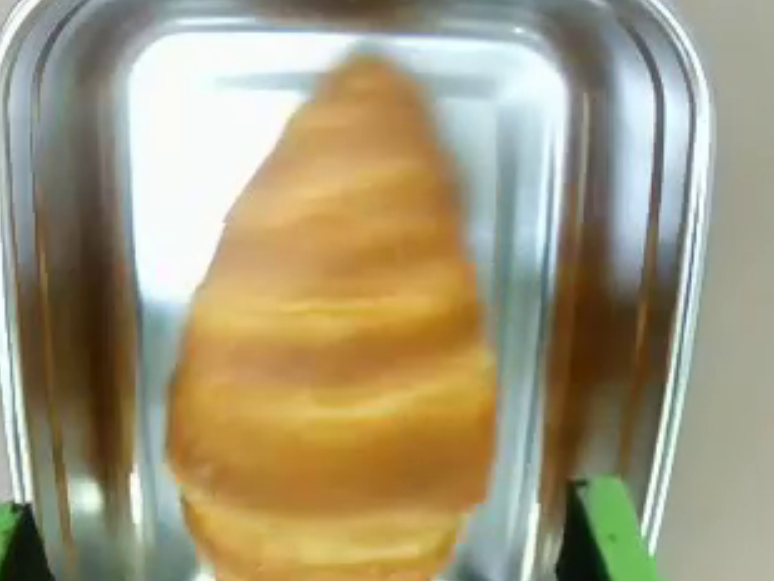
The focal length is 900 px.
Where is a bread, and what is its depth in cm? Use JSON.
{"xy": [334, 391], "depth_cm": 16.7}
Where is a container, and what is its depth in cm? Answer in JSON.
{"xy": [31, 454], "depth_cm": 16.9}
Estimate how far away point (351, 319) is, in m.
0.166
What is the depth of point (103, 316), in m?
0.206
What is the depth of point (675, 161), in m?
0.152
